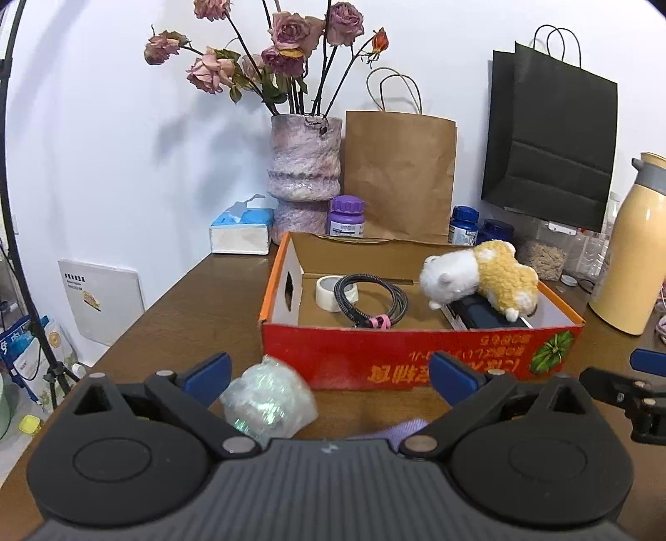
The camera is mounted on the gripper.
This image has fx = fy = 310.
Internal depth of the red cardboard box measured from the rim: 7.1 centimetres
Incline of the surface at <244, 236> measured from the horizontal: 89°
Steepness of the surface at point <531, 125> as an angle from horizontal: 86°
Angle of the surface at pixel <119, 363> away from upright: 90°
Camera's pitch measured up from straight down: 66°
